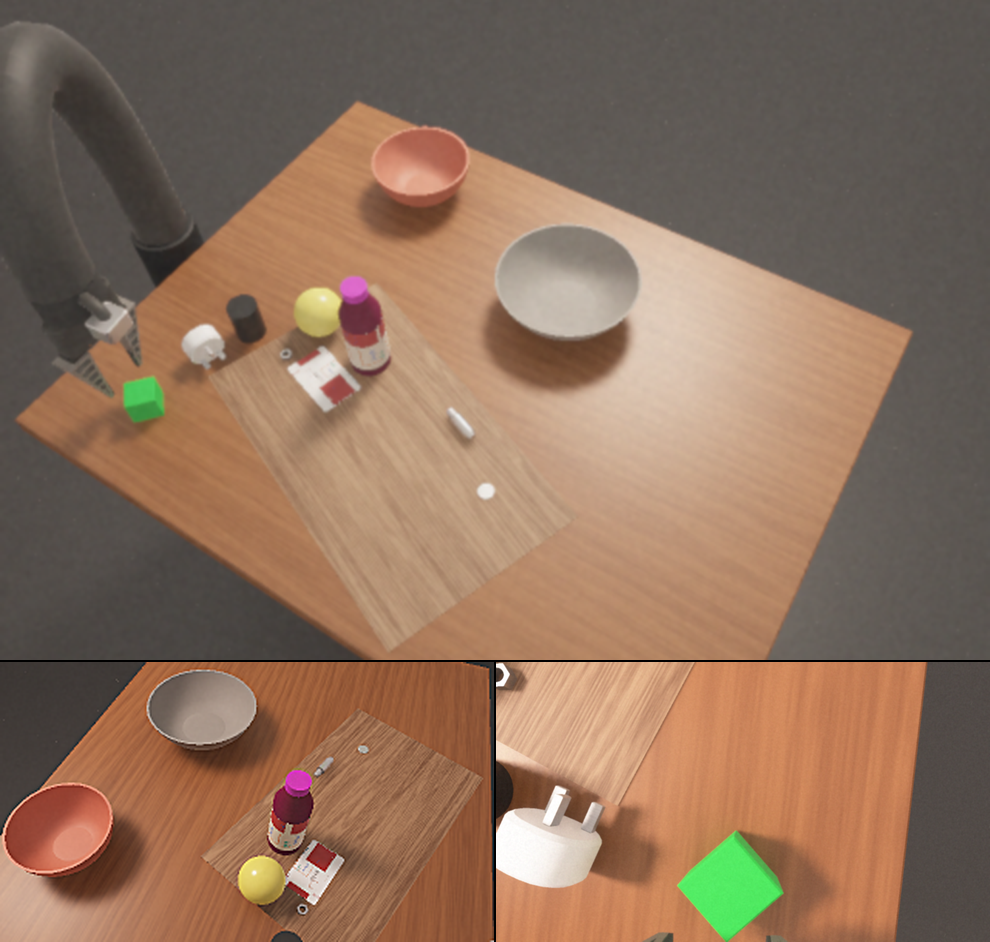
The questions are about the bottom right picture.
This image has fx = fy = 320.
The approach-axis offset between the TCP and the nut is 3.5 centimeters.
The alignment correction needed for the nut in the gripper's own frame is 12.4 centimeters left and 13.4 centimeters up.
